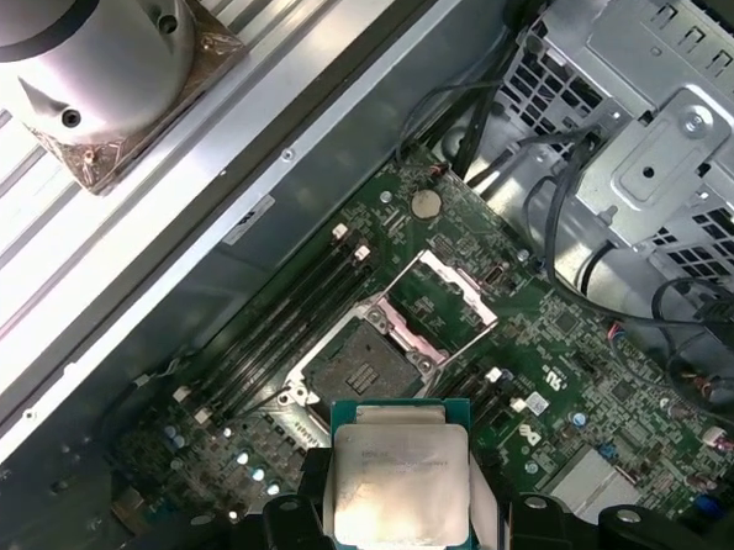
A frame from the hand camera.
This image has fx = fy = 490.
point (10, 423) distance from lens: 18.3 cm
point (16, 476) depth (from camera): 22.4 cm
point (359, 259)/point (164, 307) farther from lens: point (359, 259)
